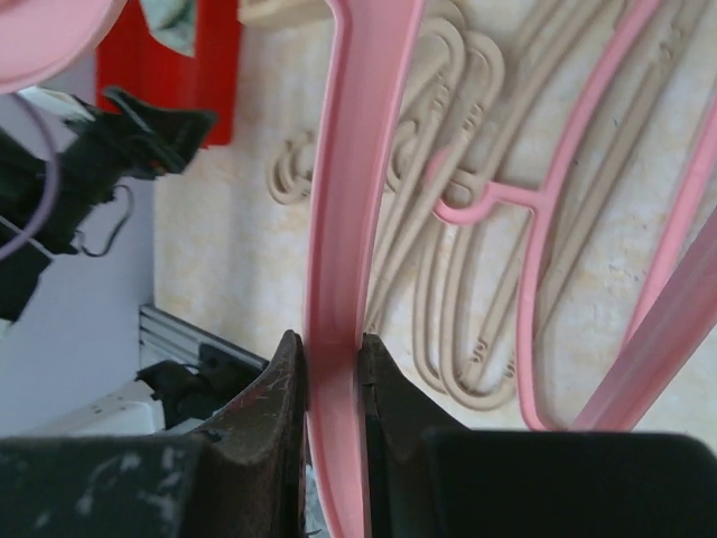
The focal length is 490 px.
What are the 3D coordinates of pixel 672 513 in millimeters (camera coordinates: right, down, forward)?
(21, 16, 31)

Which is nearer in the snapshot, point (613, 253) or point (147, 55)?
point (613, 253)

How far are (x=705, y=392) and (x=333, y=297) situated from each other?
0.380 meters

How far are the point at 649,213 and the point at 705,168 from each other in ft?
0.157

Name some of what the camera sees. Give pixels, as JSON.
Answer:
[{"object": "pink hanger", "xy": [355, 169]}]

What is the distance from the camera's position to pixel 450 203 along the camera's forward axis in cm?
49.4

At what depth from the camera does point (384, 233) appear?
54.5 centimetres

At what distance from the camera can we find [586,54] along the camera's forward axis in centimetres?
40.0

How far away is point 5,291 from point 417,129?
16.59 inches

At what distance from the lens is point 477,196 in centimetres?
47.4

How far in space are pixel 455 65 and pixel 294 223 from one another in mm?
283

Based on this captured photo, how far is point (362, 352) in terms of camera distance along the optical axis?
0.123 meters

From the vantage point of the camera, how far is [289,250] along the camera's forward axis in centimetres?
65.1

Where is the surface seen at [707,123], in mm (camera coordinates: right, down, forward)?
(257, -107, 354)

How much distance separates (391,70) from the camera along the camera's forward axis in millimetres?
116

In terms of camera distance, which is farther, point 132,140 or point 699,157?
point 132,140

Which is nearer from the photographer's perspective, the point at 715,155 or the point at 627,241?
the point at 715,155

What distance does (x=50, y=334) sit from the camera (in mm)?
820
